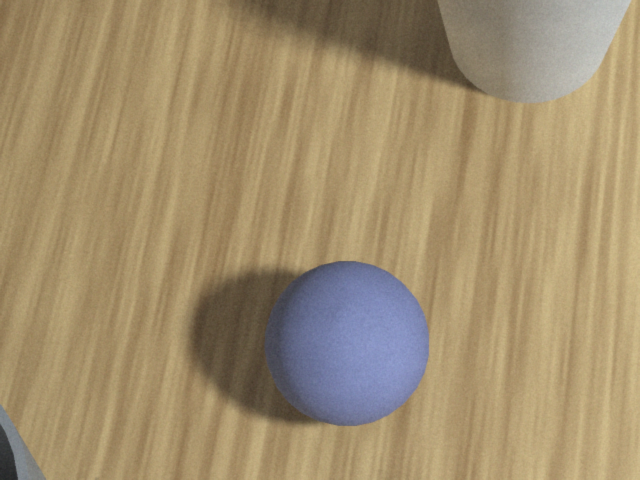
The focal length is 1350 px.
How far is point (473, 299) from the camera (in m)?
0.497
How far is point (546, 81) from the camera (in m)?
0.507
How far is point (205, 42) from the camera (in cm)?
55.2
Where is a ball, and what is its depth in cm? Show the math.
Location: (347, 343)
Endpoints: (346, 261), (346, 425)
Apparent span = 425 - 261 = 164 px
Physical span: about 5.5 cm
Depth = focal length * physical span / apparent span = 1350 * 5.5 / 164 = 45.3 cm
